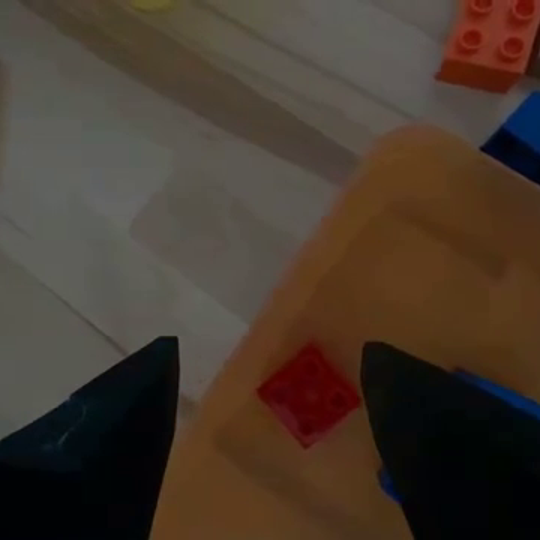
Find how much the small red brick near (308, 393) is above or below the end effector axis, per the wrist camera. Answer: 62mm down.
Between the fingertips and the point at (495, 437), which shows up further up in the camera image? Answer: The fingertips.
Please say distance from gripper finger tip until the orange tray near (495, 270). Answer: ~147mm.
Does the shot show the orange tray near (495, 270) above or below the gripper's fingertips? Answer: Above.
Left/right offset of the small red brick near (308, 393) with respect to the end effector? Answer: 21mm right.
